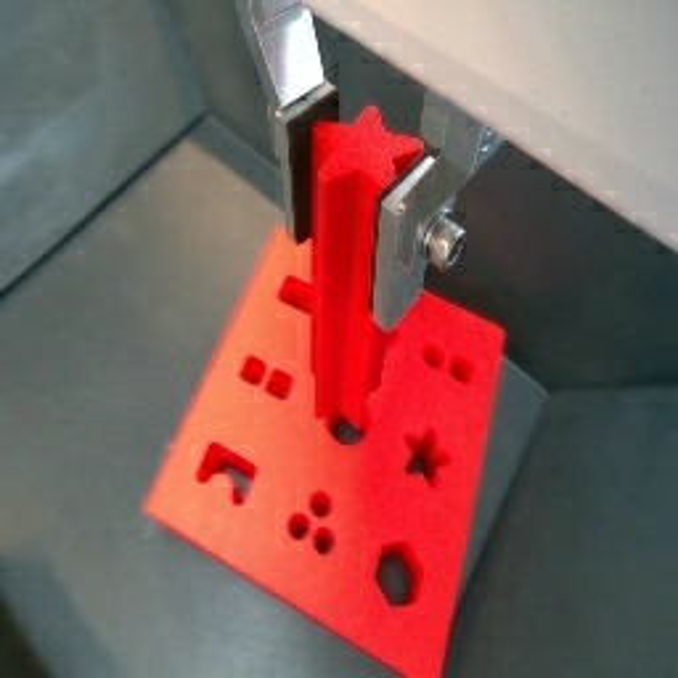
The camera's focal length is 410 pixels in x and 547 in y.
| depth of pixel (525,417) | 0.398 m. |
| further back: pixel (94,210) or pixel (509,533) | Pixel (94,210). |
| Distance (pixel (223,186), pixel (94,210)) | 0.150 m. |
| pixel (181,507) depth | 0.311 m. |
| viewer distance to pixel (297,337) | 0.368 m. |
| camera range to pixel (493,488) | 0.371 m. |
